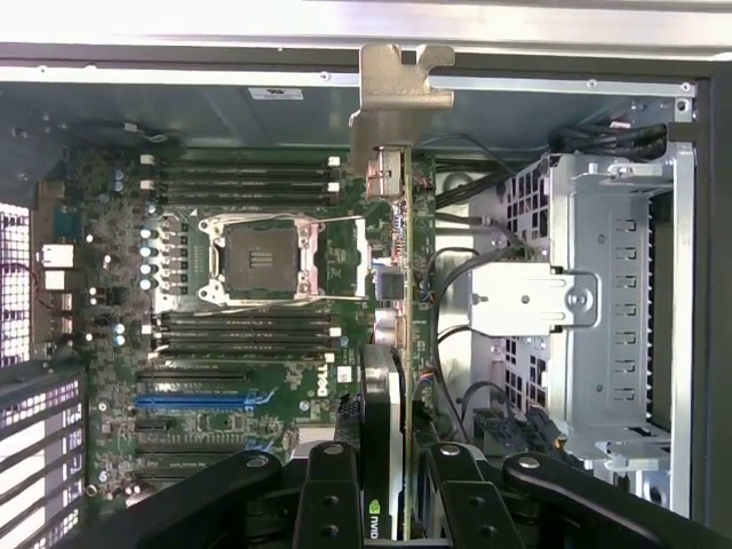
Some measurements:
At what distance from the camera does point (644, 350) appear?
301 millimetres or so.
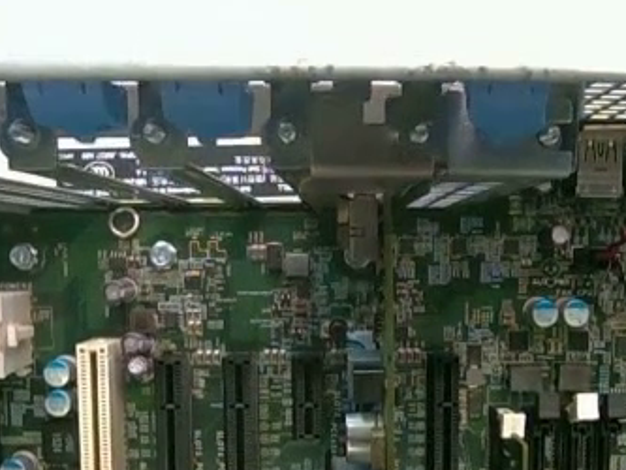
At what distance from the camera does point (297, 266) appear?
224 millimetres or so.
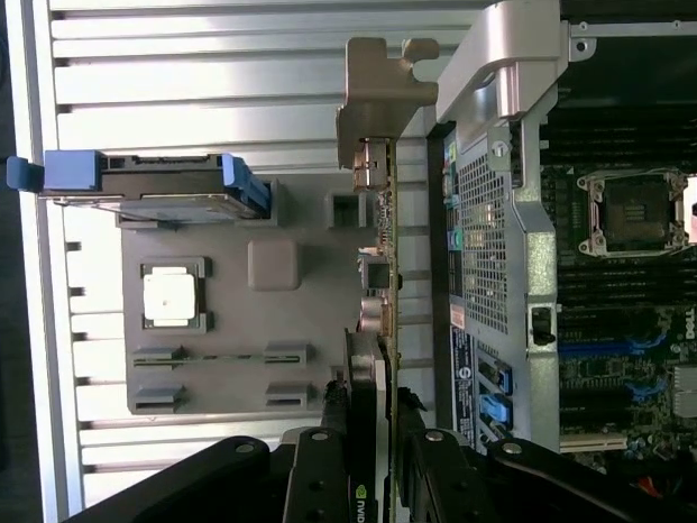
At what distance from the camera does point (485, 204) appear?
291 millimetres or so.
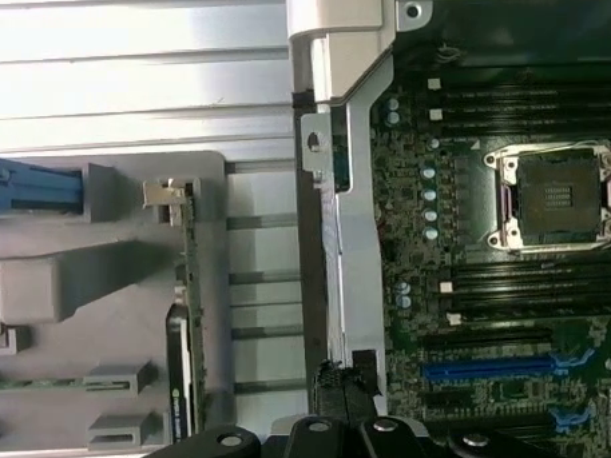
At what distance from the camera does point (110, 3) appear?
370 millimetres or so.
